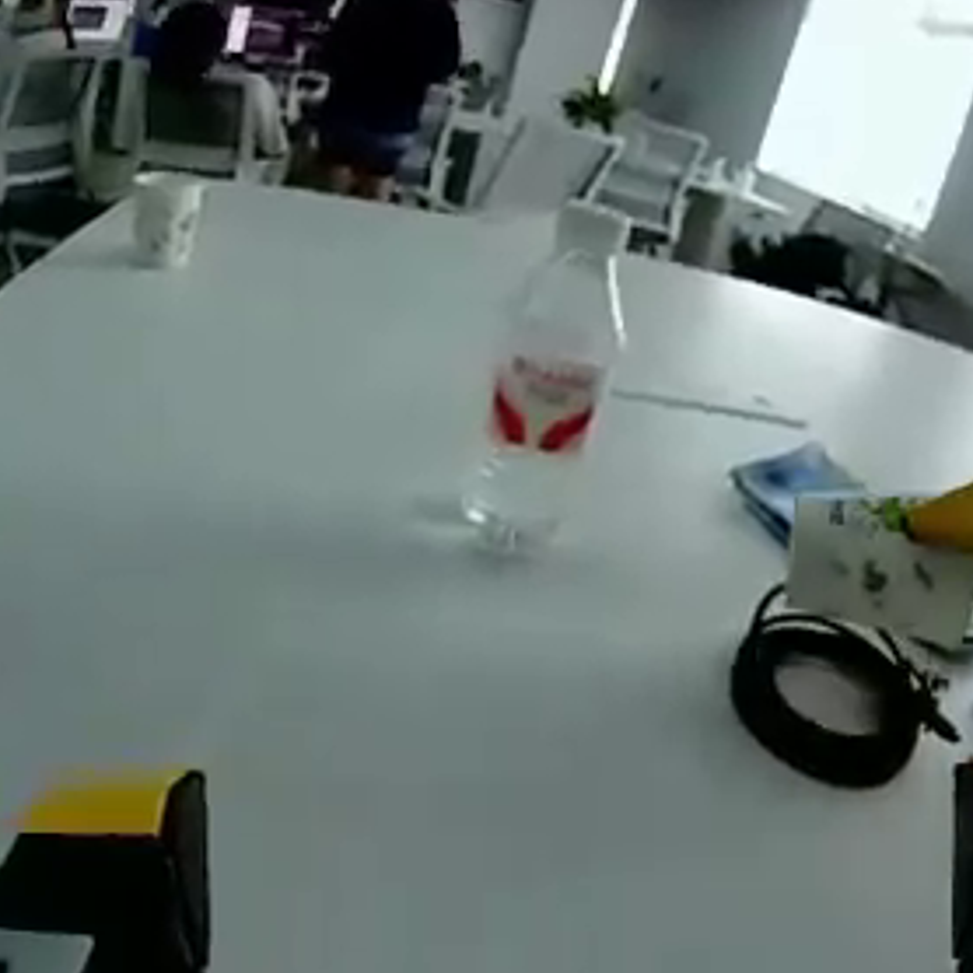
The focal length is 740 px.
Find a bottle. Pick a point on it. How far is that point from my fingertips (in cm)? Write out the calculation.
Where the fingertips would meet: at (540, 749), depth ≈ 12.4 cm
Bottle: at (568, 334), depth ≈ 32.5 cm
Ahead = object depth - fingertip depth = 32.5 - 12.4 = 20.1 cm
Right of the fingertips ≈ 0.9 cm
Down from the fingertips ≈ -10.8 cm
Distance = √(ahead² + right² + down²) = √(20.1² + 0.9² + (-10.8)²) = 22.8 cm
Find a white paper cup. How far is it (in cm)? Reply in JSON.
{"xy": [173, 197], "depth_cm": 57.7}
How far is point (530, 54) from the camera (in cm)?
521.3
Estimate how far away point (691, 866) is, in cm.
23.9
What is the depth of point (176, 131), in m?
2.049
